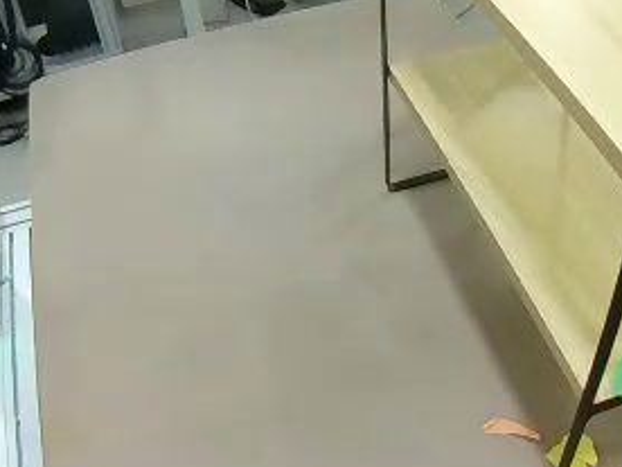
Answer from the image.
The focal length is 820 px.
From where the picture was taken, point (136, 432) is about 693 mm away.
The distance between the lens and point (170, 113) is 1005 mm.
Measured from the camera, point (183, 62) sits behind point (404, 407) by 398 mm.
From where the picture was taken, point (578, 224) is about 596 mm away.
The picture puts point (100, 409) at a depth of 711 mm.
